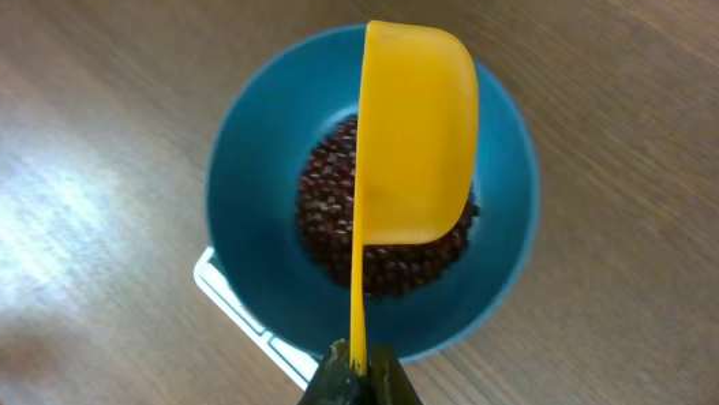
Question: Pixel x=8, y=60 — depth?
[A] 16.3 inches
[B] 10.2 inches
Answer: A

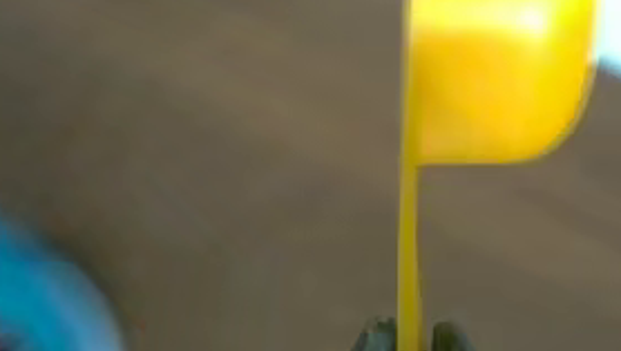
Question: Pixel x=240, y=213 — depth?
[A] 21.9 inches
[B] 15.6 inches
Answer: B

